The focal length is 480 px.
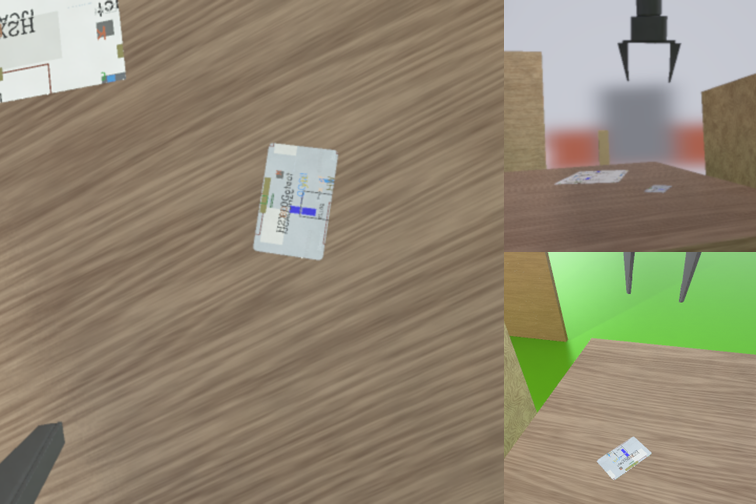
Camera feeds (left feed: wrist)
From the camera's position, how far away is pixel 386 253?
1.190ft

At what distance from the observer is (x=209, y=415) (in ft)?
1.205

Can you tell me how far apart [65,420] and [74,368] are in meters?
0.042

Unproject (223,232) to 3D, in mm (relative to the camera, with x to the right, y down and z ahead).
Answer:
(-22, -15, 377)

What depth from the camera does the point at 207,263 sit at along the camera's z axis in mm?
376

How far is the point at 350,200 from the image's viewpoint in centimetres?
36.9

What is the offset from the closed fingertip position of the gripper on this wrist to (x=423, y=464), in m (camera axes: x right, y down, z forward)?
(0.115, 0.117, 0.251)

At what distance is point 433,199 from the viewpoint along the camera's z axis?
1.189ft

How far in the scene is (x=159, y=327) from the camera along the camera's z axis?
376 mm

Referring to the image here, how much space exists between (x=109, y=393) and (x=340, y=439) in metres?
0.182

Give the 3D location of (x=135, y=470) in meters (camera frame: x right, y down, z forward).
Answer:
(-0.091, 0.171, 0.370)

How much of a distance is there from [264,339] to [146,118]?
0.204 metres

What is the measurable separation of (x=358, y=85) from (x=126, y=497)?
0.368 m

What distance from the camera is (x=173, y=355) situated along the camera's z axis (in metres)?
0.374

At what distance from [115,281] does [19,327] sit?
0.091 m

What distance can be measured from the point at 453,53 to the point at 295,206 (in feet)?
0.546

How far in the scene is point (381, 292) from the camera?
0.361 meters

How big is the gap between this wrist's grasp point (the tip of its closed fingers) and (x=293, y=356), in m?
0.271

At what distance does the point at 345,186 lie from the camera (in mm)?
370

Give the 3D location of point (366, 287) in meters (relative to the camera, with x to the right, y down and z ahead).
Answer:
(0.086, 0.026, 0.362)
